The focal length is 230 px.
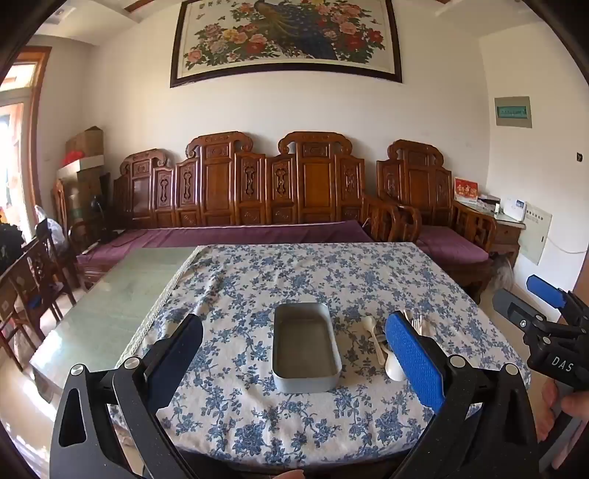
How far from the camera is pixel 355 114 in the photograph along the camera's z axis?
140.7 cm

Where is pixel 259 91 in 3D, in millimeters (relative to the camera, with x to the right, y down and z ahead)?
(-250, -1151, 1337)

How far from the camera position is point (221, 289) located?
2.154ft

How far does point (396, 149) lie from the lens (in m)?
1.459

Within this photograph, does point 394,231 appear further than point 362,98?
No

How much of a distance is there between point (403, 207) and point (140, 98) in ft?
7.187

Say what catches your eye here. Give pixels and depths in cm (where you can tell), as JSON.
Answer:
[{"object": "empty grey metal tray", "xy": [305, 346], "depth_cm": 46.2}, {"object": "blue floral tablecloth", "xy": [294, 280], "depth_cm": 71.0}, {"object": "glass-topped table", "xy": [121, 294]}]

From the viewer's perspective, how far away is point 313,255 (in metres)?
0.868

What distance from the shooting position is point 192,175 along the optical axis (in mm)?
1511

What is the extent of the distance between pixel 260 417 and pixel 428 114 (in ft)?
6.838

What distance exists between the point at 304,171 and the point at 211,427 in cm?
151.3

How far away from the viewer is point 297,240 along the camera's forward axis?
1.278m

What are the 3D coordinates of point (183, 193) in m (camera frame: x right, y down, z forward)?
(-0.836, -0.431, 1.537)

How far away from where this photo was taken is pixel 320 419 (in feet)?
0.997

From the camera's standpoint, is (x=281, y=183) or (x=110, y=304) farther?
(x=281, y=183)

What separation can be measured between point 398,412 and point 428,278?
20.56 inches

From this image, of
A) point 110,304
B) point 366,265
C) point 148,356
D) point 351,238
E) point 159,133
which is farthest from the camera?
point 159,133

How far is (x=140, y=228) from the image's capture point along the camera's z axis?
62.06 inches
